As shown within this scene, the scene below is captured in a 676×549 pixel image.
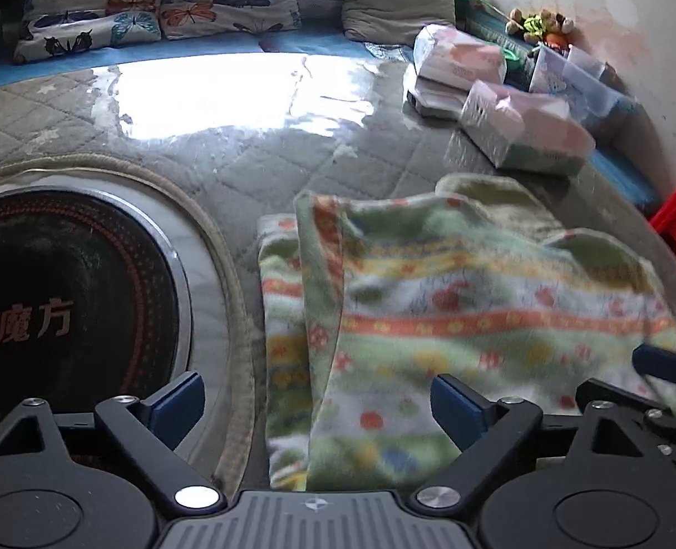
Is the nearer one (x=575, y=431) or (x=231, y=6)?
(x=575, y=431)

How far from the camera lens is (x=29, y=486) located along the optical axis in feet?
0.162

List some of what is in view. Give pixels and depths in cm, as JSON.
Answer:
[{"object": "round inset cooktop", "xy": [9, 321], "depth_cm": 16.8}]

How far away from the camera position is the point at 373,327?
0.614 ft

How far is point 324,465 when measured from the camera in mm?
140

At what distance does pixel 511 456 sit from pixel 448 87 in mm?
505

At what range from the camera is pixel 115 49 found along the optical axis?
1170 mm

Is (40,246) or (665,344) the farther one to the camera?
(665,344)

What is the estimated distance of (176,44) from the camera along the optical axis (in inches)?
49.54

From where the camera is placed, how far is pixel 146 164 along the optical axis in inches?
10.51

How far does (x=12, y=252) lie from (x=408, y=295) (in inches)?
9.33

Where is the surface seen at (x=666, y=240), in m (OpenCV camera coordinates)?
(1.121, -0.119, 1.073)

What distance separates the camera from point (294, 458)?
0.154m

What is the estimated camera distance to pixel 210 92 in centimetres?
35.6

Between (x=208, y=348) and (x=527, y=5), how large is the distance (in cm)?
236.9

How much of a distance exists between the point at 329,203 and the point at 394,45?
5.733 feet

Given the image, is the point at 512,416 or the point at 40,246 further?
the point at 40,246

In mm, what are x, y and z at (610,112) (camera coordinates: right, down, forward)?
(1083, -637, 1280)
